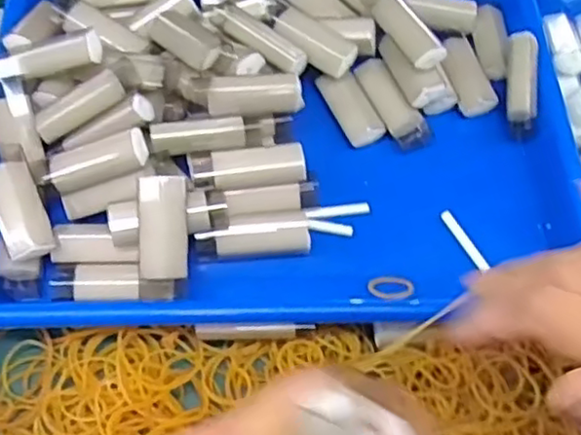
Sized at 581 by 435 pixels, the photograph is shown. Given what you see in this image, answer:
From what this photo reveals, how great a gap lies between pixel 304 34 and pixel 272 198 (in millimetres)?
101

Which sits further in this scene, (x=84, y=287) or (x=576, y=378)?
(x=84, y=287)

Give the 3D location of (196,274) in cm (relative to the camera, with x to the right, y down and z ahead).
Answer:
(-4.8, 2.9, 33.5)

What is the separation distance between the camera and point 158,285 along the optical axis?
1.073ft

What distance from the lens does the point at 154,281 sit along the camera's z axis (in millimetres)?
324

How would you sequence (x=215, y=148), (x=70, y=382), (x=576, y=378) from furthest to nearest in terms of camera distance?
(x=215, y=148) → (x=70, y=382) → (x=576, y=378)

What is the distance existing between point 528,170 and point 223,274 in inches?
7.31

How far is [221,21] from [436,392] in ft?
0.78

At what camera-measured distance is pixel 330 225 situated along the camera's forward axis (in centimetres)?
36.5

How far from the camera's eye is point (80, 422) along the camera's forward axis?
1.003ft

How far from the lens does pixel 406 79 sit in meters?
0.39

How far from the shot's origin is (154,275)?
0.32m

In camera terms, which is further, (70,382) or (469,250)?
(469,250)

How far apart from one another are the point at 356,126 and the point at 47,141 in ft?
0.57

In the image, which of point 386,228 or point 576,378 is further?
point 386,228

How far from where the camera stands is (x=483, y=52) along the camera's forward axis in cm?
41.8

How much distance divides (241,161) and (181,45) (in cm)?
7.4

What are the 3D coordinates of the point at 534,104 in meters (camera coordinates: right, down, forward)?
(0.143, -0.066, 0.392)

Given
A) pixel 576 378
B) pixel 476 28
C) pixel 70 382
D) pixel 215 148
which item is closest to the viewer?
pixel 576 378

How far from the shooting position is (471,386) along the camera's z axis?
325 mm

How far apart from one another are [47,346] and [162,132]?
123 mm

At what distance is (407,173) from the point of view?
1.263 feet

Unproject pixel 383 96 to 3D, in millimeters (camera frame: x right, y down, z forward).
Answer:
(56, -72, 397)
